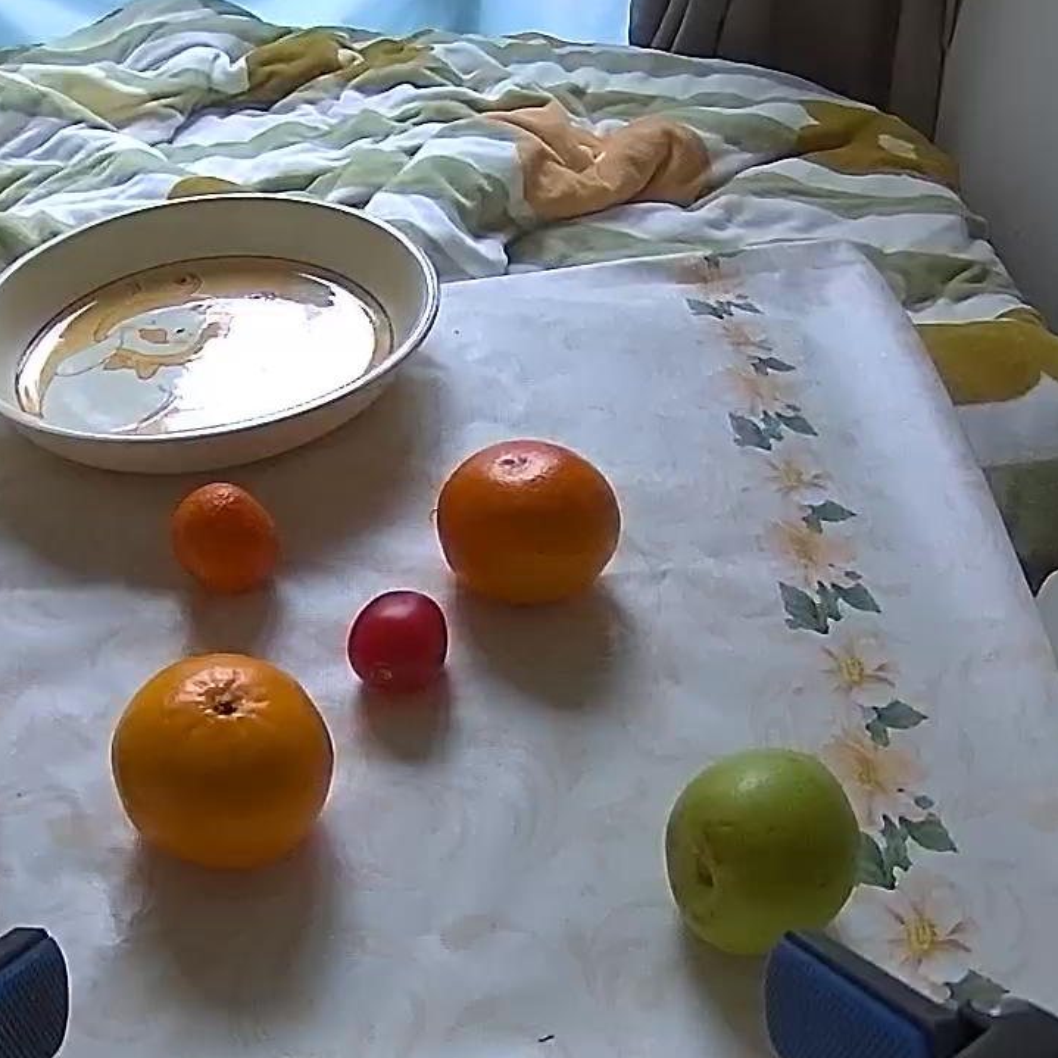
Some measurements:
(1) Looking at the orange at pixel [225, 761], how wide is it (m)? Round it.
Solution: Best guess: 0.06 meters.
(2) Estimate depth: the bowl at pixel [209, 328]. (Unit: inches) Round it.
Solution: Around 18 inches.
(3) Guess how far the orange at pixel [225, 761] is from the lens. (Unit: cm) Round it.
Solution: Its depth is about 27 centimeters.
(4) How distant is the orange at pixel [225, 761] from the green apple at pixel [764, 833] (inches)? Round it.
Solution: 5 inches
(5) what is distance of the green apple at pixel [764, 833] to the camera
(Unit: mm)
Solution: It's about 254 millimeters away.
